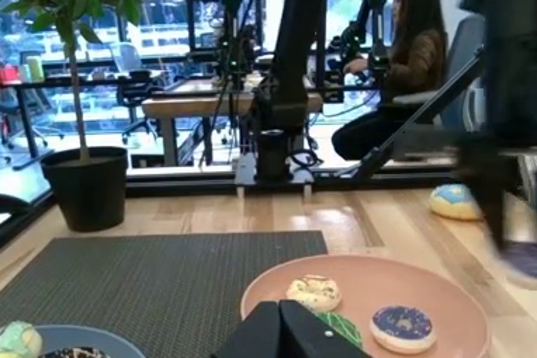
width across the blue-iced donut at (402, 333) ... 4.4 centimeters
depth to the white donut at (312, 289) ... 38.7 centimeters
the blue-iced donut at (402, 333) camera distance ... 33.5 centimeters
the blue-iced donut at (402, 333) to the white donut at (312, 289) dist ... 8.3 centimeters
